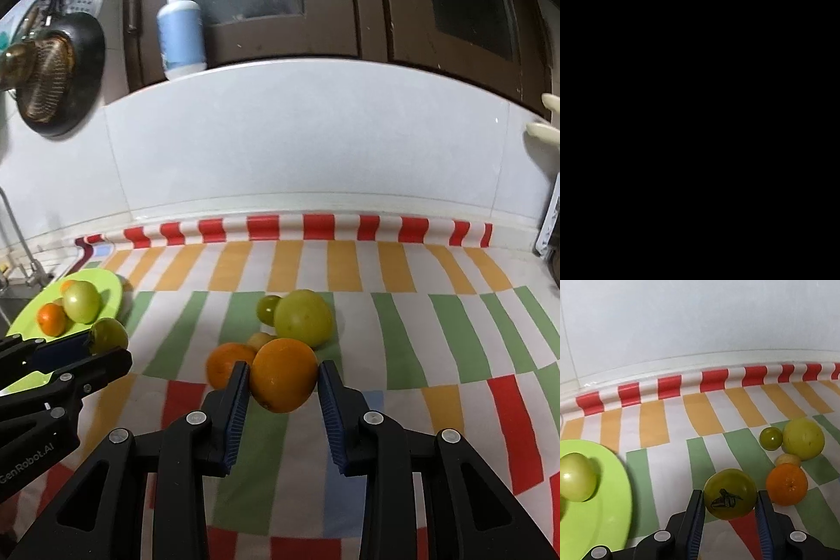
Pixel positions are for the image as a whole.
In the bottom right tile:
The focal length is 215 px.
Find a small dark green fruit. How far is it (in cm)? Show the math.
Location: (770, 438)
Endpoints: (770, 426), (770, 450)
Size in pixels = 450 - 426 = 24 px
True size ~ 2.9 cm
Depth = focal length * true size / size in pixels = 215 * 2.9 / 24 = 26.0 cm
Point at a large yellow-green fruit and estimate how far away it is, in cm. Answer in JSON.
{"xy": [803, 438], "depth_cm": 22.4}
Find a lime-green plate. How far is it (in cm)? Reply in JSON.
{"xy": [568, 540], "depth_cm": 14.7}
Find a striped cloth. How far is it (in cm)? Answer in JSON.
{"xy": [663, 428], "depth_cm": 28.1}
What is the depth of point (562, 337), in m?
0.220
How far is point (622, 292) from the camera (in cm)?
21.8
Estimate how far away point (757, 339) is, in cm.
34.6
